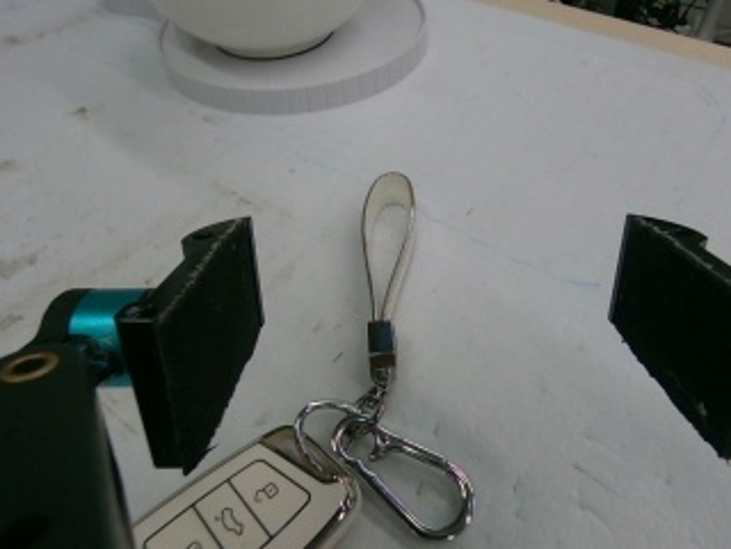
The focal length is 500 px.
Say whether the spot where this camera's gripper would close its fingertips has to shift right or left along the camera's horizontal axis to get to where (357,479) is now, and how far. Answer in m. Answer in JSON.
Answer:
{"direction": "left", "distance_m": 0.018}

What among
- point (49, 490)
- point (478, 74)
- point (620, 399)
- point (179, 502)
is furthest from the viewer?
point (478, 74)

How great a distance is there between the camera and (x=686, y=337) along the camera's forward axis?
8.5 centimetres

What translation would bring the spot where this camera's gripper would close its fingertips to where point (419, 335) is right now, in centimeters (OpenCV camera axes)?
(0.3, 1.5, 6.5)

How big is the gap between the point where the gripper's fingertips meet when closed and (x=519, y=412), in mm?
66

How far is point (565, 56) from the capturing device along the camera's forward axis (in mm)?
295

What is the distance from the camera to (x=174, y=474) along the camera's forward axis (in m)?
0.151

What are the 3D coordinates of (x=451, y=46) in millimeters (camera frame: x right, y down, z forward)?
(55, -144, 310)

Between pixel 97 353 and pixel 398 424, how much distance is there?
0.323 feet

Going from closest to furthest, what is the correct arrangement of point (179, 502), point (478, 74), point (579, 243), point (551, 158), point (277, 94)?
point (179, 502) → point (579, 243) → point (551, 158) → point (277, 94) → point (478, 74)

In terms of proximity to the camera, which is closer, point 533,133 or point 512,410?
point 512,410

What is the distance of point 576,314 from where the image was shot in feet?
0.579

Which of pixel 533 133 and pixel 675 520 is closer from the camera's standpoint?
pixel 675 520

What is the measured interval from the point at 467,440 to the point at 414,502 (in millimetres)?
24

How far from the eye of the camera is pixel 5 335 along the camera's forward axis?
18.9 centimetres

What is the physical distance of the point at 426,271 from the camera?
0.639ft

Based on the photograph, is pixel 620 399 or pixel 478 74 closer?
pixel 620 399

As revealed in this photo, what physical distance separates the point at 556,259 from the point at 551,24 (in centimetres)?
21.3

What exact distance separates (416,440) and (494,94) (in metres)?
0.201

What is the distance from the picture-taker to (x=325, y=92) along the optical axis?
0.873 feet

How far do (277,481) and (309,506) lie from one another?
11 millimetres

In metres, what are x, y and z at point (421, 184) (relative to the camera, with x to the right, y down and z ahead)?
(0.026, -0.042, 0.228)

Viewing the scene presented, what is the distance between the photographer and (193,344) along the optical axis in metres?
0.082

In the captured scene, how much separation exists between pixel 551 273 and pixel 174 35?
266 mm

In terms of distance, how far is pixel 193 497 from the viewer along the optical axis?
0.129 meters

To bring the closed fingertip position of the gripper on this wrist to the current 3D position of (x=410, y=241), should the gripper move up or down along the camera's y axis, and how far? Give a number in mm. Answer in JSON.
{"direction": "up", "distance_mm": 20}

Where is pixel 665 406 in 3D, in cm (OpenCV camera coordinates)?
(9.6, 4.2, 15.2)
